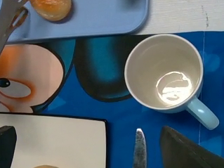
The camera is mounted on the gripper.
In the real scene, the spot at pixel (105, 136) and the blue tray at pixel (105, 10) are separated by 20 centimeters, point to point.
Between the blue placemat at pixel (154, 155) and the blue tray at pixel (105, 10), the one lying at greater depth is the blue tray.
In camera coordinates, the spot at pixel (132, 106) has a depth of 40 centimeters.
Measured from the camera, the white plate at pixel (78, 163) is 40 centimeters away.
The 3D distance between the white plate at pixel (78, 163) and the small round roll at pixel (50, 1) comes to 26 centimeters.
